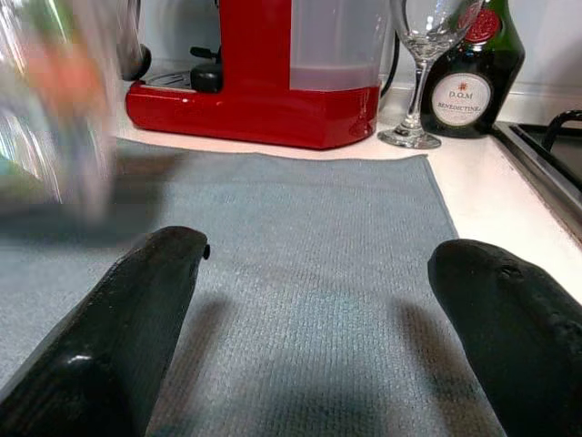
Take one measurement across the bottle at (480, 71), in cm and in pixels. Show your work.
True size: about 7.6 cm
Opposite edges: (444, 54), (510, 86)
Apparent size = sqrt((510 - 444)^2 + (86 - 54)^2) = 73 px
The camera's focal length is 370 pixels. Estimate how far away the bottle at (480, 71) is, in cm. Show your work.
Depth = focal length * true size / apparent size = 370 * 7.6 / 73 = 38.5 cm
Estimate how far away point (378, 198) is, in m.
0.237
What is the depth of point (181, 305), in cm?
8.7
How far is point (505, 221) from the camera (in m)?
0.221
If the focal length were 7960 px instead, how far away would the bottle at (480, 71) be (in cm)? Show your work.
Depth = focal length * true size / apparent size = 7960 * 7.6 / 73 = 828.7 cm
